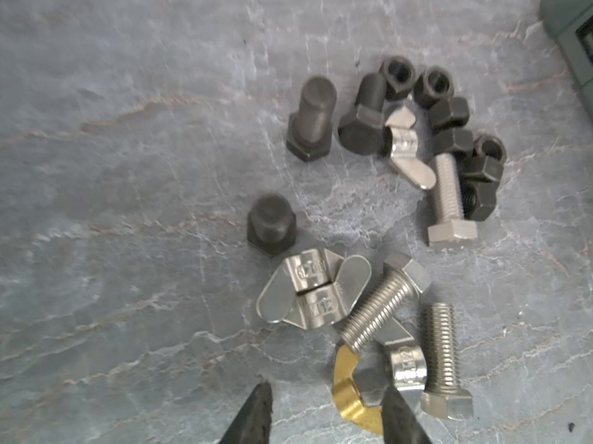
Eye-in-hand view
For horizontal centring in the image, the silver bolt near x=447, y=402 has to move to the left.
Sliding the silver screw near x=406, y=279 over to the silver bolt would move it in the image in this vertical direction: down.
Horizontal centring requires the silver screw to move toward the left.
